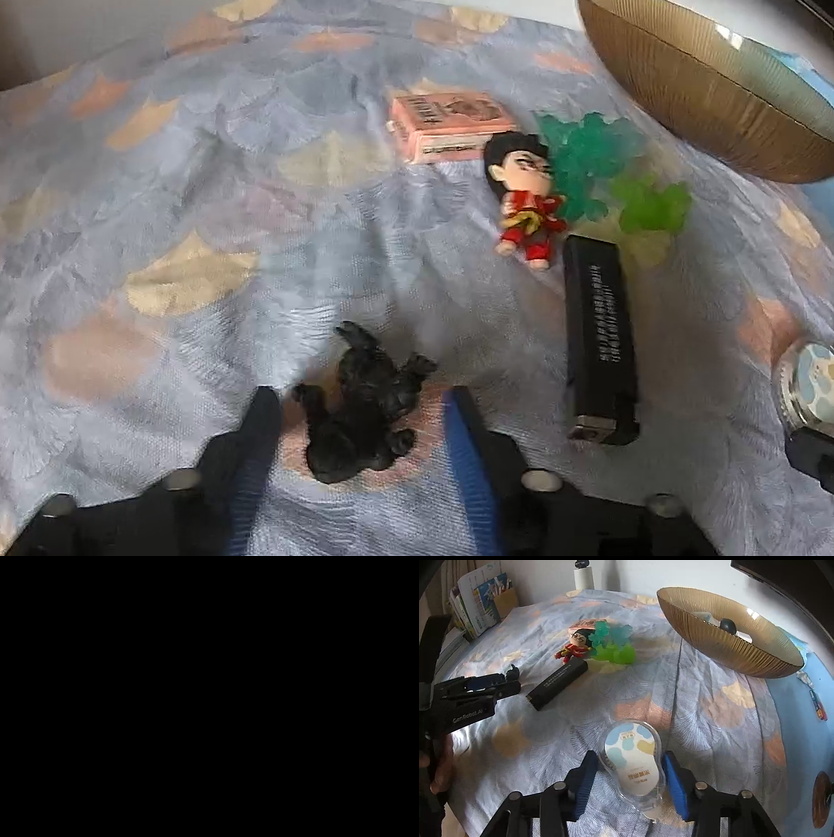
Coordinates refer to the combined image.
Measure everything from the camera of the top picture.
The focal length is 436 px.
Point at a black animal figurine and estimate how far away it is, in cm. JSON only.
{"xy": [363, 415], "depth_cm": 11.5}
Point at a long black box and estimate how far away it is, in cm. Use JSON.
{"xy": [600, 338], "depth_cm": 12.4}
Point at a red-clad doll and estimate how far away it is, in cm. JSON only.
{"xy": [526, 196], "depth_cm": 15.8}
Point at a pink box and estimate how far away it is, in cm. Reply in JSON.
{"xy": [449, 126], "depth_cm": 18.8}
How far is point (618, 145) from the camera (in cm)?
16.1
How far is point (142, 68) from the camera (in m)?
0.27
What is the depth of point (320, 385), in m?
0.13
